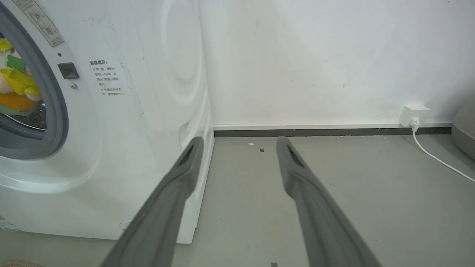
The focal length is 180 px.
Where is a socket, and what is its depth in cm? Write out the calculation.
Location: (414, 110)
Edge pixels: (402, 111), (423, 120)
Apparent size = √((423 - 402)² + (120 - 111)²) = 23 px
Real size ≈ 9.2 cm
Depth = focal length × real size / apparent size = 180 × 9.2 / 23 = 72.0 cm
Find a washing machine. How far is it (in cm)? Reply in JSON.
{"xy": [109, 53], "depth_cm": 21.2}
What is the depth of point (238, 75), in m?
0.737
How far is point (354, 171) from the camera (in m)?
0.693
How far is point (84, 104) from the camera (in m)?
0.275
